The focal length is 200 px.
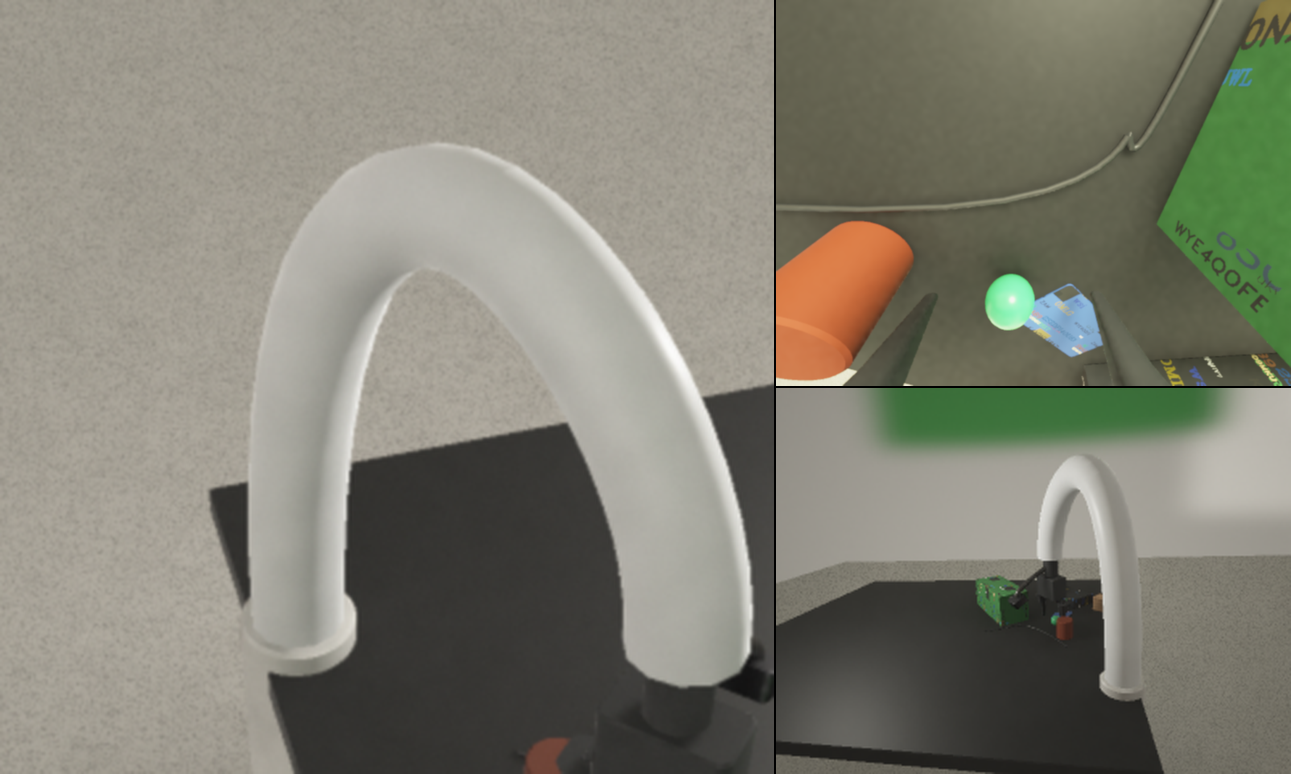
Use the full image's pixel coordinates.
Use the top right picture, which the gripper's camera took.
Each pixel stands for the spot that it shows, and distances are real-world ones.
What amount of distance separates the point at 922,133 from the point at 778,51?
0.052 m

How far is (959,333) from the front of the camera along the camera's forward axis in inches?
6.41

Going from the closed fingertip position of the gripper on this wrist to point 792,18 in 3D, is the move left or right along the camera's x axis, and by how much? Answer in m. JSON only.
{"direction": "left", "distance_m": 0.071}

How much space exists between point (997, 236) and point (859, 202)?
7.2 centimetres

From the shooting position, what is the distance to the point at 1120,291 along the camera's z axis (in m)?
0.144

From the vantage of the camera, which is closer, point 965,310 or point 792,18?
point 792,18

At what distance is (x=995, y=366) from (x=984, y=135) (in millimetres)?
216

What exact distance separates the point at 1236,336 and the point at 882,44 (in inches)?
12.33

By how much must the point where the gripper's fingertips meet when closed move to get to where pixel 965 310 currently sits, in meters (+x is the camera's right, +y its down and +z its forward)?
(-0.039, 0.029, 0.034)

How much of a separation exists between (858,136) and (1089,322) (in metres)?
0.188

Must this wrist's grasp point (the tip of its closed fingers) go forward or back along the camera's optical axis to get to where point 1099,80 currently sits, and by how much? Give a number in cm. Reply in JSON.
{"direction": "back", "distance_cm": 3.4}

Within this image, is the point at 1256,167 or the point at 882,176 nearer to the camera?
the point at 1256,167

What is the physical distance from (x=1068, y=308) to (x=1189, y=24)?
0.168 metres

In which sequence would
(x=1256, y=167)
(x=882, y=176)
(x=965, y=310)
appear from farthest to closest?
(x=965, y=310) > (x=882, y=176) > (x=1256, y=167)

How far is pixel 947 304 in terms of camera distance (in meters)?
0.144

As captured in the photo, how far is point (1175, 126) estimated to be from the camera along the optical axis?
9.0 cm

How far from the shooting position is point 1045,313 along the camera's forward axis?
0.152m

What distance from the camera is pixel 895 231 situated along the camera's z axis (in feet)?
0.370

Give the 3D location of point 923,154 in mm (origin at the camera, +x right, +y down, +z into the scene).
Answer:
(-51, -18, 92)

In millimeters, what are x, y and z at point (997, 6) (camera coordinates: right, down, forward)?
(-13, -64, 69)

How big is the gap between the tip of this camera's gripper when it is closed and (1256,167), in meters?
0.118

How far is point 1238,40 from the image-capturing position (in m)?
0.076

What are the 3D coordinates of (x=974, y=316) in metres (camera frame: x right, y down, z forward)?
(-0.044, 0.093, 0.152)

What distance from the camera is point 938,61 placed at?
76mm

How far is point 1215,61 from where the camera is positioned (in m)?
0.079

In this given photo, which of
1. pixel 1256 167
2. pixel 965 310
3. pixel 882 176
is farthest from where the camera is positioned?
pixel 965 310
